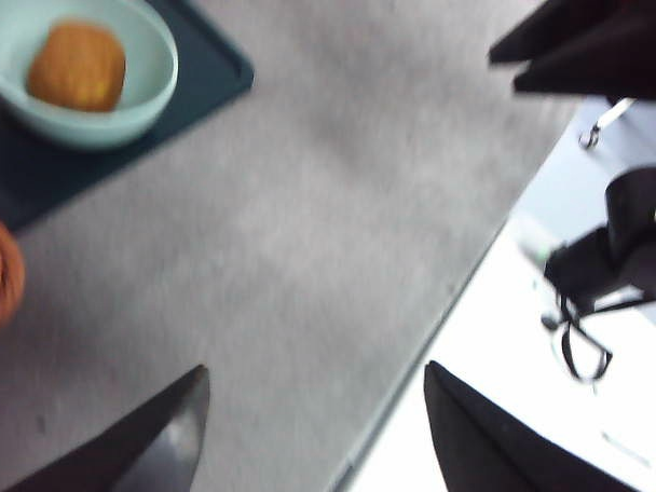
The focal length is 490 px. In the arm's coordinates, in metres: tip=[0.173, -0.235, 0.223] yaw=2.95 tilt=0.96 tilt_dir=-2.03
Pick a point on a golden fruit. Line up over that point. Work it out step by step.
Golden fruit: pixel (78, 67)
Spot straight below the gripper: (196, 484)
Gap right in the image ≈ -0.116 m
Gap up in the image ≈ 0.232 m
Image right, in the arm's axes = (cos(yaw), sin(yaw)) = (cos(2.95), sin(2.95)) = (-0.982, 0.190)
Image up, in the arm's axes = (-sin(yaw), cos(yaw)) = (-0.190, -0.982)
Move = gap right × image right + gap up × image up = -0.116 × (-0.982, 0.190) + 0.232 × (-0.190, -0.982) = (0.070, -0.250) m
Goal = tip + move = (0.173, -0.235) + (0.070, -0.250) = (0.243, -0.485) m
Length of the move = √(0.070² + (-0.250)²) = 0.260 m
Lined up before moving (within 0.02 m)? 0.260 ≥ 0.02, so no
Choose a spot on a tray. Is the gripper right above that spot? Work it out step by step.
Tray: pixel (199, 69)
Spot straight below the gripper: (196, 484)
Gap right in the image ≈ -0.043 m
Gap up in the image ≈ 0.319 m
Image right, in the arm's axes = (cos(yaw), sin(yaw)) = (cos(2.95), sin(2.95)) = (-0.982, 0.190)
Image up, in the arm's axes = (-sin(yaw), cos(yaw)) = (-0.190, -0.982)
Move = gap right × image right + gap up × image up = -0.043 × (-0.982, 0.190) + 0.319 × (-0.190, -0.982) = (-0.018, -0.321) m
Goal = tip + move = (0.173, -0.235) + (-0.018, -0.321) = (0.155, -0.556) m
Length of the move = √((-0.018)² + (-0.321)²) = 0.322 m
Lined up (within 0.02 m)? 0.322 ≥ 0.02, so no
